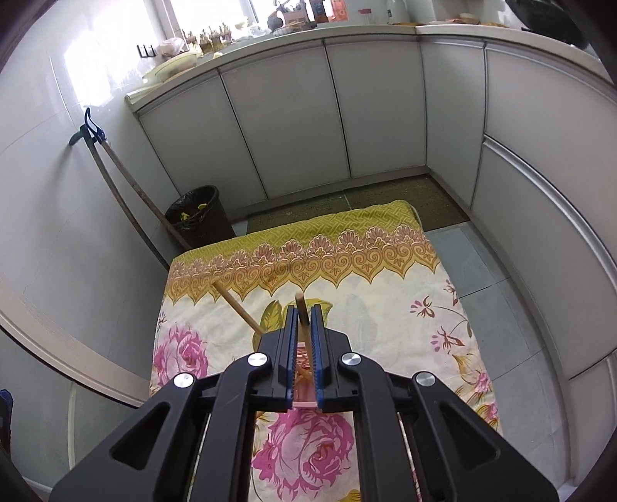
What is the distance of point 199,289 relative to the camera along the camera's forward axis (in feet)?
1.618

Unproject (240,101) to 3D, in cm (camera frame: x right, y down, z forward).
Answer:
(-24.6, -59.5, 75.9)

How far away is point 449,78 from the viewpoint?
561 millimetres

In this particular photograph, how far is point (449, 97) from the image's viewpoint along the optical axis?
61.8 cm

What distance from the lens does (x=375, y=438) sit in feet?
0.139

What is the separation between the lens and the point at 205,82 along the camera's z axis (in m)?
0.672

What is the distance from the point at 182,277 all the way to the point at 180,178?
65.8 centimetres

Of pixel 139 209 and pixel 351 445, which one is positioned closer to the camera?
pixel 351 445

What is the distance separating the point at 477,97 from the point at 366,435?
87.9 cm

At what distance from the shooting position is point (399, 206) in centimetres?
52.2

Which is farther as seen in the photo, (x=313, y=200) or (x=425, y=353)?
(x=313, y=200)

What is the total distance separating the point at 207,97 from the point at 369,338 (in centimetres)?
95.7

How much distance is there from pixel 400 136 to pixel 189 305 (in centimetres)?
105.0

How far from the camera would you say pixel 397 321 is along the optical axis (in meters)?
0.355

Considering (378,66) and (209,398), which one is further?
(378,66)

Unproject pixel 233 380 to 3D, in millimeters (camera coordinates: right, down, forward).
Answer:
(-22, 38, 63)

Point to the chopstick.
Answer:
(302, 313)

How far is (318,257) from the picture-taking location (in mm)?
479
